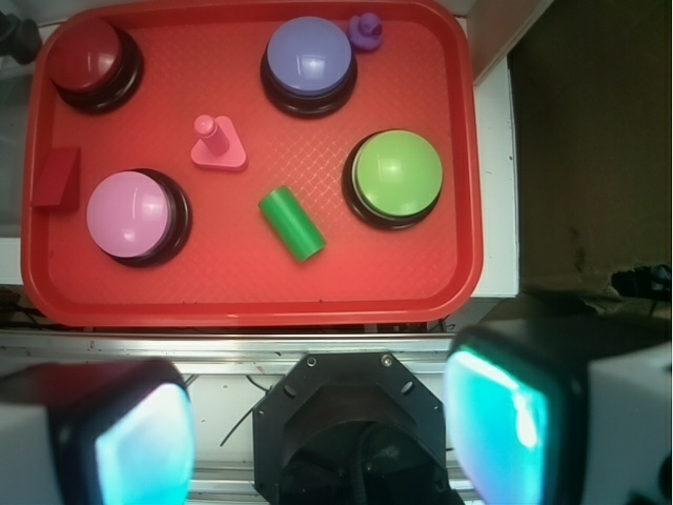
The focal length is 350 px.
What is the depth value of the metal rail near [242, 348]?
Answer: about 285 millimetres
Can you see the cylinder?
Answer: yes
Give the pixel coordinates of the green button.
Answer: [399, 175]
